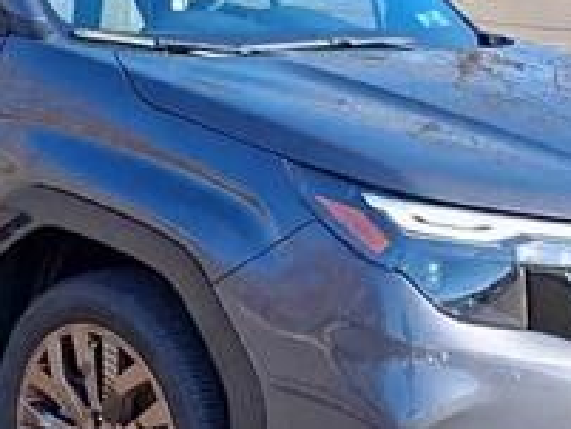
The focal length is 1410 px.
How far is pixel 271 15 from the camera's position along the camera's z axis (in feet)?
12.3

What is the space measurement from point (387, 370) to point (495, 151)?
542 millimetres

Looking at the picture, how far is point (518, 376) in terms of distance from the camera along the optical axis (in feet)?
8.55

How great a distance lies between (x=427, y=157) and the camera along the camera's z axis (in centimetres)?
276

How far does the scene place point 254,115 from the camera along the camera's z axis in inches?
113

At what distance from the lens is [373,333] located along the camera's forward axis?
2.59 m

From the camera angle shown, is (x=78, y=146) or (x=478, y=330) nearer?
(x=478, y=330)

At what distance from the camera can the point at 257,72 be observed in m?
3.21

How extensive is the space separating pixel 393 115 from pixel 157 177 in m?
0.52

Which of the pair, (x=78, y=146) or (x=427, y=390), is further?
(x=78, y=146)

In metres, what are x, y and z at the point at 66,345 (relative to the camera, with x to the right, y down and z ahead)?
(-0.49, 0.30, 3.17)

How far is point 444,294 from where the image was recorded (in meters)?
2.60

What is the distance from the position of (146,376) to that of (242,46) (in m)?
0.91

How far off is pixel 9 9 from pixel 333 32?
896 mm

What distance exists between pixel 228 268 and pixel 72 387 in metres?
0.64

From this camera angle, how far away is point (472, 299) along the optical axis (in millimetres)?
2612

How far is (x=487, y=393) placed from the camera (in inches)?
102

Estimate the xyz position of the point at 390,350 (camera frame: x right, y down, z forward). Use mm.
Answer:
(190, 248, 2581)

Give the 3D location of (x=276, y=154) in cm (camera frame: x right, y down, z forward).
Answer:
(-2, -12, 277)

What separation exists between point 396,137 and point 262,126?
0.27 m
